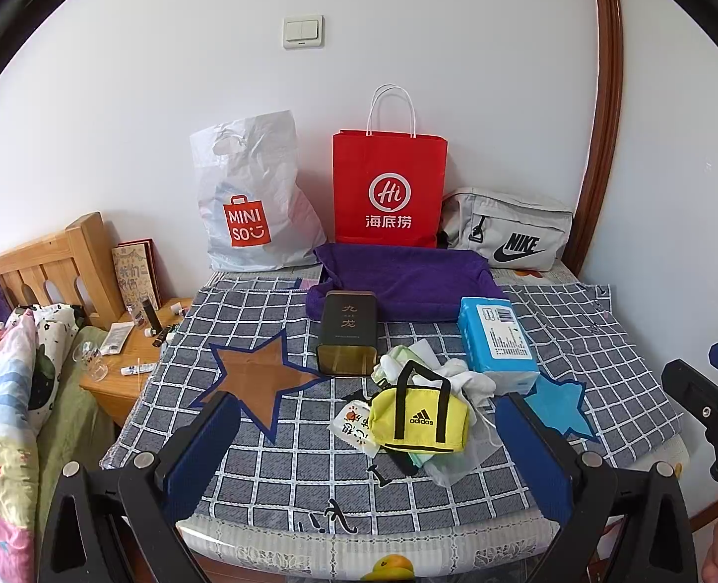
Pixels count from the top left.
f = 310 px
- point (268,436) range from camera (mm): 328
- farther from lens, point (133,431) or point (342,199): point (342,199)
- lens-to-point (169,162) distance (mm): 630
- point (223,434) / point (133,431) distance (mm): 350
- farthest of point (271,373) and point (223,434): point (271,373)
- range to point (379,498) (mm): 269
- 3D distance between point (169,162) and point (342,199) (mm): 481
